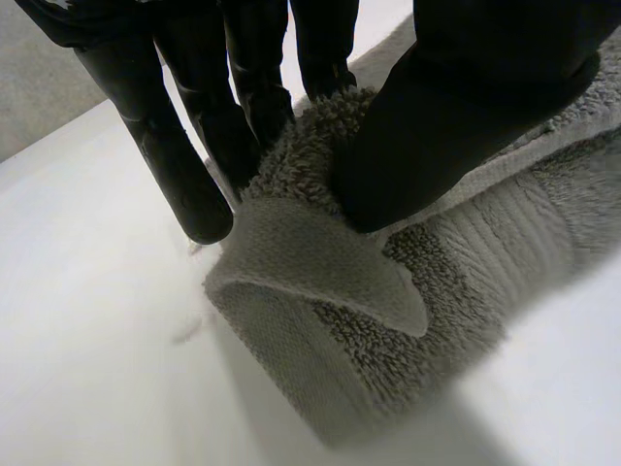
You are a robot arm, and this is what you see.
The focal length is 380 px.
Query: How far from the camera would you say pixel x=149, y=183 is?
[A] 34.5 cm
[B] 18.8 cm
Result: A
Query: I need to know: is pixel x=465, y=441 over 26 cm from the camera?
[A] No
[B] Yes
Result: A
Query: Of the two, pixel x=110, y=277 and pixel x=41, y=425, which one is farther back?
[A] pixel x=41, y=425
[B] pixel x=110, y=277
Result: B
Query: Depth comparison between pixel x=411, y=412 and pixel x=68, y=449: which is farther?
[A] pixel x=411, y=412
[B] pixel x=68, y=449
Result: B
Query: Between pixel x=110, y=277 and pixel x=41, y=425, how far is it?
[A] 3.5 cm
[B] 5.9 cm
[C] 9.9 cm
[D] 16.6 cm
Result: C
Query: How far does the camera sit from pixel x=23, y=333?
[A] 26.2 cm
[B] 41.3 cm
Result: A
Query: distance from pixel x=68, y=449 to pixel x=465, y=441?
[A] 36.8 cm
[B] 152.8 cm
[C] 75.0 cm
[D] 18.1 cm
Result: D
